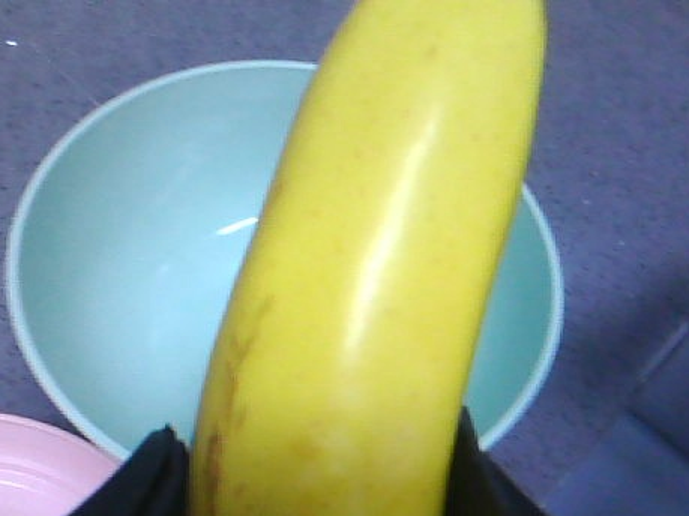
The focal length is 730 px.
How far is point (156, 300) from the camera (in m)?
0.334
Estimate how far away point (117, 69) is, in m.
0.437
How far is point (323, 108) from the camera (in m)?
0.108
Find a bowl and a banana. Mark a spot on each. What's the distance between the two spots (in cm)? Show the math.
Bowl: at (135, 221), depth ≈ 32.3 cm
Banana: at (339, 368), depth ≈ 9.7 cm
Offset across the image ≈ 10.0 cm
Depth offset = 32.3 - 9.7 = 22.6 cm
Distance = √(offset across the image² + depth offset²) = √(10.0² + 22.6²) = 24.7 cm
